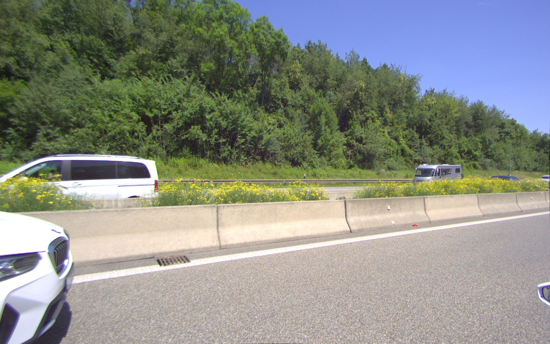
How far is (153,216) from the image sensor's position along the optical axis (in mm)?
5071

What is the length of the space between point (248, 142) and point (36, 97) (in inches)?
832

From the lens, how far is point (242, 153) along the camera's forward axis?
3580cm

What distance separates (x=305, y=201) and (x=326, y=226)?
2.70ft

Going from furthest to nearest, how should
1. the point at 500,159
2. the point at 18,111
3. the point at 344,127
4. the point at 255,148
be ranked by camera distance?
the point at 500,159 → the point at 344,127 → the point at 255,148 → the point at 18,111

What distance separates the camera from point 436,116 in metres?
67.7

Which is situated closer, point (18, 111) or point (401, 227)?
point (401, 227)

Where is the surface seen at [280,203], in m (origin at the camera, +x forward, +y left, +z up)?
(6.48, -0.07, -0.64)

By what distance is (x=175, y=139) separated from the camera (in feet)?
105

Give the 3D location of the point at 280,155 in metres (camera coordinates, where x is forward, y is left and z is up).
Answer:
(36.71, -0.36, 2.35)

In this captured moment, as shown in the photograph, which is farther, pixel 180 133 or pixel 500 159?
pixel 500 159

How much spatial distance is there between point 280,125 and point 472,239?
3963 cm

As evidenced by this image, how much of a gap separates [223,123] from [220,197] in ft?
86.3

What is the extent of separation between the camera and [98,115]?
86.0ft

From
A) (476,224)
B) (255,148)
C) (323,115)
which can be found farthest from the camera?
(323,115)

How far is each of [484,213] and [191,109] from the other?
27.9 metres

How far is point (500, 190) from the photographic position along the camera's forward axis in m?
13.1

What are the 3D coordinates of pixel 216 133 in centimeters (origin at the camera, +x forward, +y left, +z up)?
(3518, 761, 492)

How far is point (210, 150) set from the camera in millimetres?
32708

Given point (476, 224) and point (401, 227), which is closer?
point (401, 227)

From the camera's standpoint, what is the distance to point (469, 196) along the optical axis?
10892 mm

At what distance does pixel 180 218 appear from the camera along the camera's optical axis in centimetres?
529

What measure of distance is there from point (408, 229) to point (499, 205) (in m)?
7.25
